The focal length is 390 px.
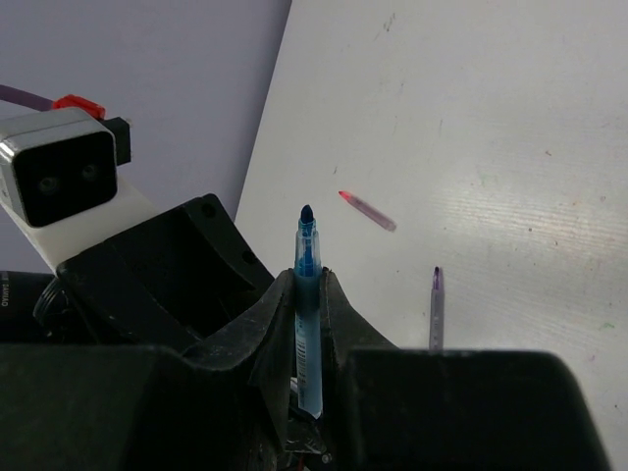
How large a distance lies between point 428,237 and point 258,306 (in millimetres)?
367

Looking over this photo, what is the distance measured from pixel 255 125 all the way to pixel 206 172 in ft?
0.440

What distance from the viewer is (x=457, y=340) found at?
15.93 inches

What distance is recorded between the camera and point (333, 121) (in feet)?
1.910

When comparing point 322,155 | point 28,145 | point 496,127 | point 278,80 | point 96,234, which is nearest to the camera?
point 28,145

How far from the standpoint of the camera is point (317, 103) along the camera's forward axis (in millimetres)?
611

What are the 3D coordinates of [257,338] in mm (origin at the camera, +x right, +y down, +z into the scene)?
(-14, 23, 85)

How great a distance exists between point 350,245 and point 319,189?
10.9cm

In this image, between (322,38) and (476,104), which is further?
(322,38)

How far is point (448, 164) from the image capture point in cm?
44.1

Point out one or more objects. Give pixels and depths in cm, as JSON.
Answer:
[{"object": "blue pen", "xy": [306, 257], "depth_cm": 13.7}, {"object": "counter", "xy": [491, 147], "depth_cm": 41.0}]

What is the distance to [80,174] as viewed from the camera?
168mm

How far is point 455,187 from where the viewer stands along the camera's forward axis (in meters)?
0.431

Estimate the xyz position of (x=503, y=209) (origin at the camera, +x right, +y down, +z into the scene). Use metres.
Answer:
(0.186, -0.025, 0.392)

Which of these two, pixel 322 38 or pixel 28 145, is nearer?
pixel 28 145

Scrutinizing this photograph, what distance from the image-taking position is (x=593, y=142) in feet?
1.136

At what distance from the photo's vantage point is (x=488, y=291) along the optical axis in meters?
0.391

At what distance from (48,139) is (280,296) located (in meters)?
0.117
